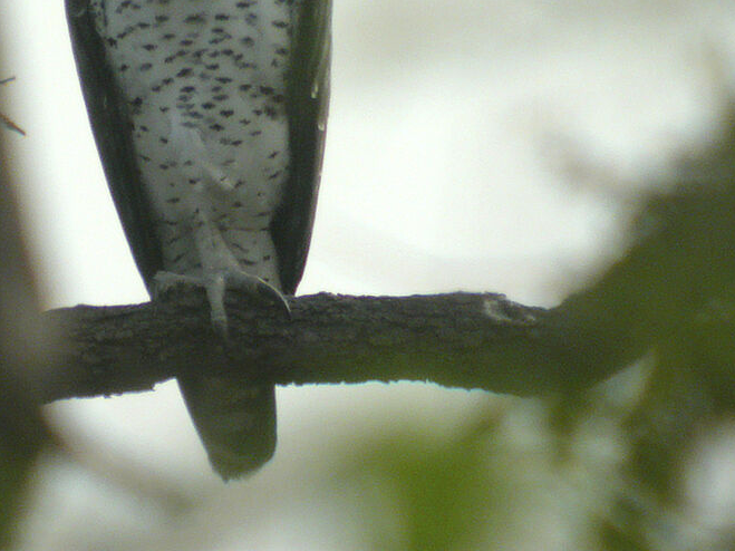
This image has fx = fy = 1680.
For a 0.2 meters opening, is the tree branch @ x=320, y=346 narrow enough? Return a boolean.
true
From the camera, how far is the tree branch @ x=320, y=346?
Maybe 1900 millimeters.
